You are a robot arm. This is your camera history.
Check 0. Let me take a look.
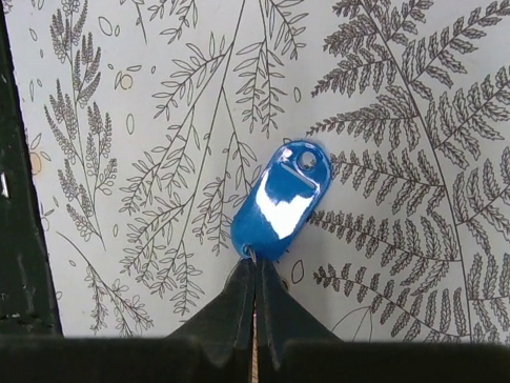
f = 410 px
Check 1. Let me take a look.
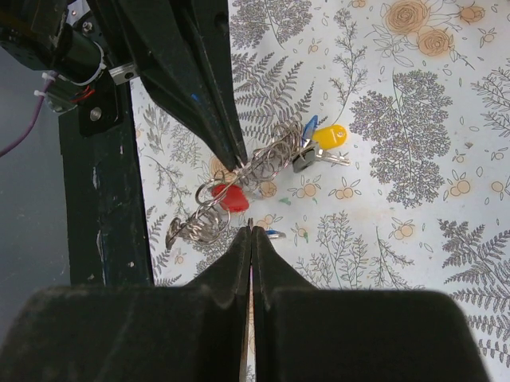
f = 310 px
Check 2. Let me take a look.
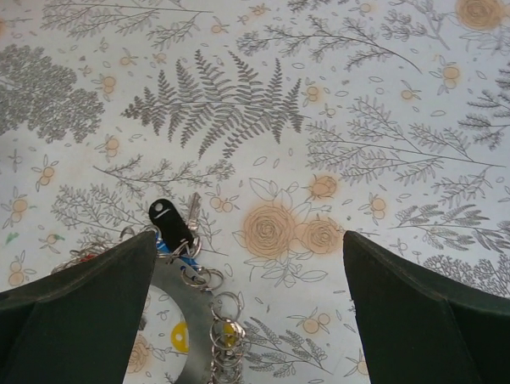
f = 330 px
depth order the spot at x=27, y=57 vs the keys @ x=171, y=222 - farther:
the spot at x=27, y=57
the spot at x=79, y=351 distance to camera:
0.083m
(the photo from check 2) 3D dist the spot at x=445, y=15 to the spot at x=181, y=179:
0.270m
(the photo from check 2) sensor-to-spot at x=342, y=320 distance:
0.246m
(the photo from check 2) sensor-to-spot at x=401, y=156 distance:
0.269m
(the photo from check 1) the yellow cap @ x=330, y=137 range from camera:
0.304m
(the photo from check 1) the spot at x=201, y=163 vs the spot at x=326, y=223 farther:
the spot at x=201, y=163
